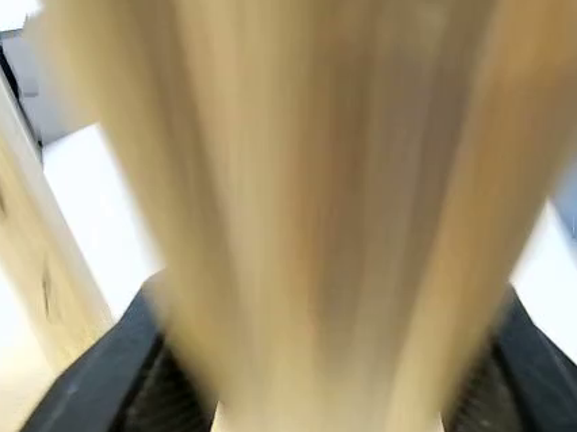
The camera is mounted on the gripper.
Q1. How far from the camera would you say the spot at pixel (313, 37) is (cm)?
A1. 5.7 cm.

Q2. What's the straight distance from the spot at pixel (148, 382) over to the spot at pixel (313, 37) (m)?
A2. 0.055 m.

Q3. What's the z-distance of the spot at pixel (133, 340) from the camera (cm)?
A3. 6.9 cm.

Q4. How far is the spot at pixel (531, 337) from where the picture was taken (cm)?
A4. 6.5 cm.

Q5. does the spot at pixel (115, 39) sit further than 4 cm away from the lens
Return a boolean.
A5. True

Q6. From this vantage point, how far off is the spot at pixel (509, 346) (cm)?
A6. 6.3 cm.

